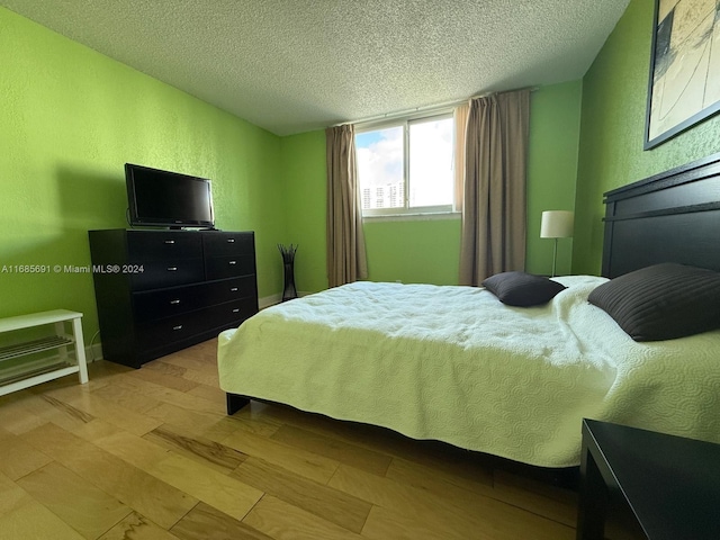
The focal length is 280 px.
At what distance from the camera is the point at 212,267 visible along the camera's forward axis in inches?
105

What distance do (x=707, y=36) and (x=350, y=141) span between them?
2996 millimetres

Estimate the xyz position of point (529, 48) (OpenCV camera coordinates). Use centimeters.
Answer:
(137, -179, 229)

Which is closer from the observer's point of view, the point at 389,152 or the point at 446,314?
the point at 446,314

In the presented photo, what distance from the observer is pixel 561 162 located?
9.57ft

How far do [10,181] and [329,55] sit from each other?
2.37 metres

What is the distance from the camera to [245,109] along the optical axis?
10.7 feet

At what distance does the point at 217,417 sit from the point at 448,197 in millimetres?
3107

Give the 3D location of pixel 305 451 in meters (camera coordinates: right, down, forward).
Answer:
(-0.24, 0.80, 1.24)

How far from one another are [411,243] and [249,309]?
2.07m

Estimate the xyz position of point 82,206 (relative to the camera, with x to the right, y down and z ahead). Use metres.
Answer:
(-2.12, -0.49, 2.17)

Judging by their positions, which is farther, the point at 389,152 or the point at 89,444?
the point at 389,152

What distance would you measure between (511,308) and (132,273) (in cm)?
251

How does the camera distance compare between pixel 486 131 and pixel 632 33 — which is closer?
pixel 632 33

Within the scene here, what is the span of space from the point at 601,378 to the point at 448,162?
3003 mm

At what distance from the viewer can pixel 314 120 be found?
3584 mm

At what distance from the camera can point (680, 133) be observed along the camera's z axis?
1366 millimetres

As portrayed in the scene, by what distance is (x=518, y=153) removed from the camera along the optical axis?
2.97 m

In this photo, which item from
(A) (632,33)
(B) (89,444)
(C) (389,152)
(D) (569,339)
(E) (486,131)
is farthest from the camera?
(C) (389,152)

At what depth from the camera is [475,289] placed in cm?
209

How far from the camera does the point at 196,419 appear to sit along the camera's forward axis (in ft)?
4.85

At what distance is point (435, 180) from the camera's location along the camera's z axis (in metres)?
3.45

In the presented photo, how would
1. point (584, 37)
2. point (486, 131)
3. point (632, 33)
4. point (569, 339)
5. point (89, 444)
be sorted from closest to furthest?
point (569, 339) → point (89, 444) → point (632, 33) → point (584, 37) → point (486, 131)
